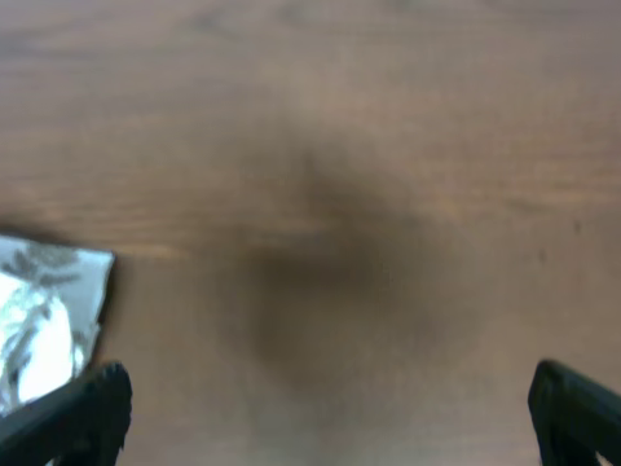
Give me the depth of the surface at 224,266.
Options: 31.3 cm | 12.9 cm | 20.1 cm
31.3 cm

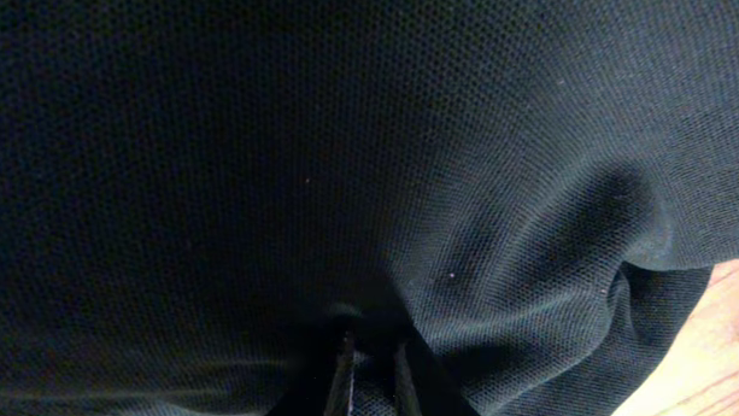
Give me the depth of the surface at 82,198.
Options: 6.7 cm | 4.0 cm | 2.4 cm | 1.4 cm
6.7 cm

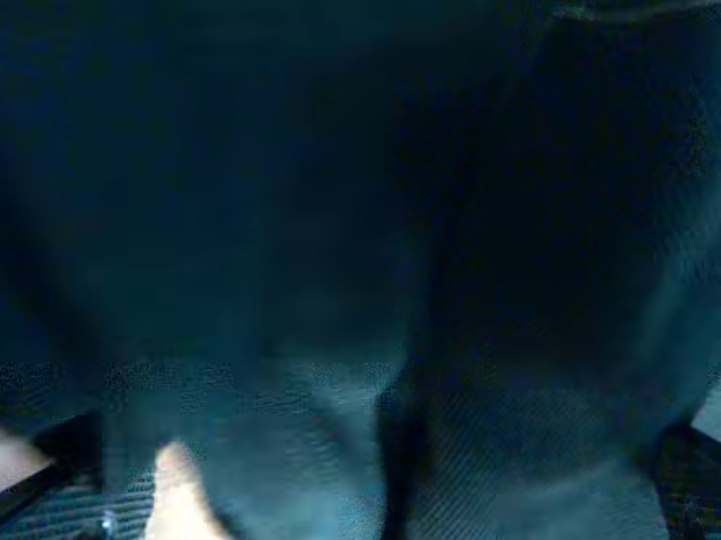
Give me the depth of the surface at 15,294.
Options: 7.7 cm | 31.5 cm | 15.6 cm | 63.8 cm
7.7 cm

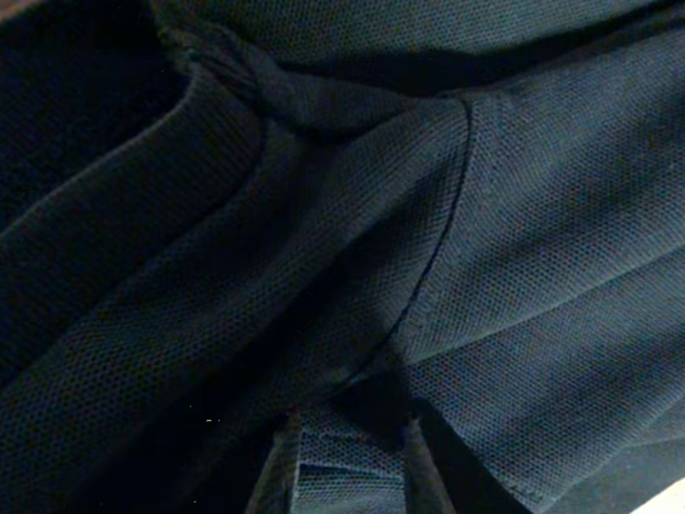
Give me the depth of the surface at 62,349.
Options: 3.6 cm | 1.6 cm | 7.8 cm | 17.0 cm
7.8 cm

